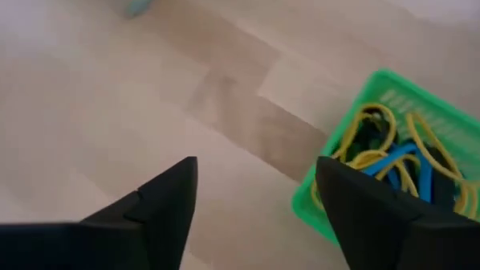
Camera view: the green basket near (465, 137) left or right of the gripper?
right

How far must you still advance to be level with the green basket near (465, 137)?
roughly 0.062 m

